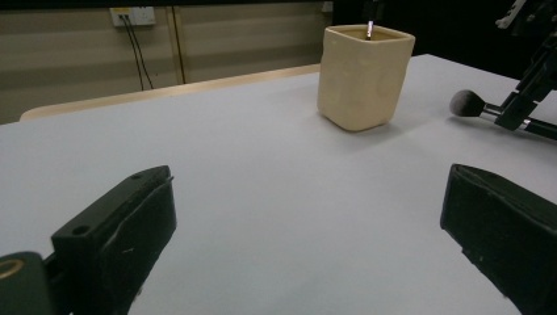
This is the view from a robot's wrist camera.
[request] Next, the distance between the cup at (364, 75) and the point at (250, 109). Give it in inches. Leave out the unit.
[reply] 6.3
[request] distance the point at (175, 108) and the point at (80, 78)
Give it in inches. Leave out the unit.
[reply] 45.7
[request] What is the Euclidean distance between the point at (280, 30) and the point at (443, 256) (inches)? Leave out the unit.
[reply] 66.5
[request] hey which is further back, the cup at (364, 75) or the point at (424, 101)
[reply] point at (424, 101)
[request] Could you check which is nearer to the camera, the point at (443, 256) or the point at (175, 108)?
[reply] point at (443, 256)
